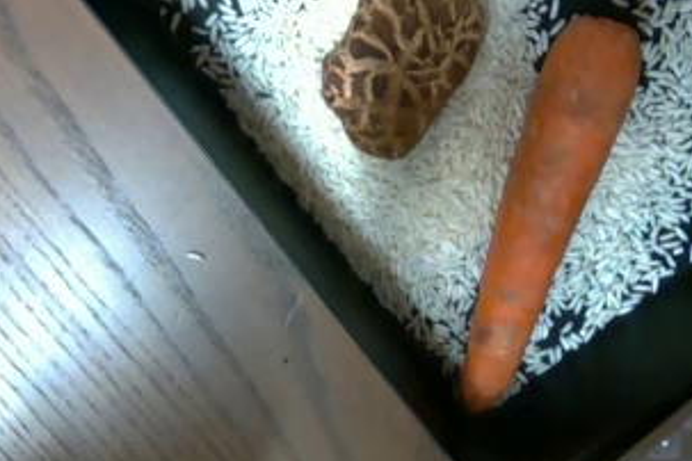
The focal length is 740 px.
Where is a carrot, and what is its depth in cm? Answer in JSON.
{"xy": [590, 69], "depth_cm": 22.1}
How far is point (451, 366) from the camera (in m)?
0.27
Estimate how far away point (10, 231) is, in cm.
25.8
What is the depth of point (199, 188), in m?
0.26
